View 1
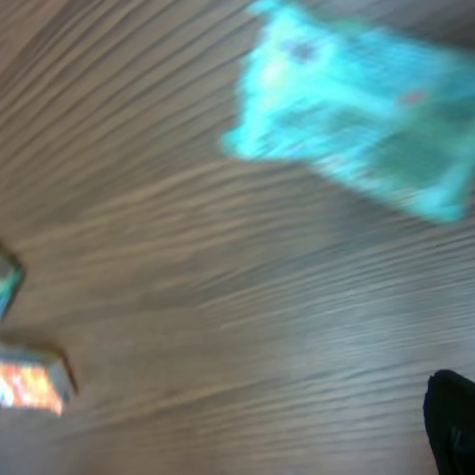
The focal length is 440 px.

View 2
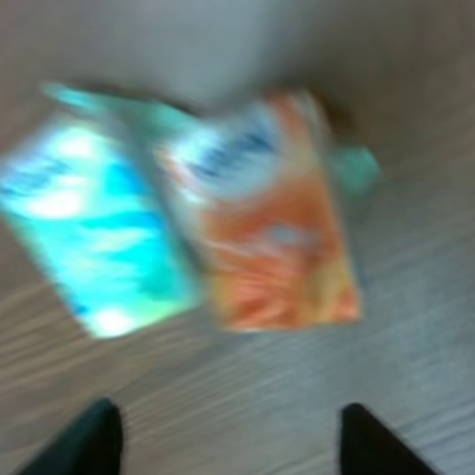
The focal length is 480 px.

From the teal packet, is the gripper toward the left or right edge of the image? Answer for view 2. right
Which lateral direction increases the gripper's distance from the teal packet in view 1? left
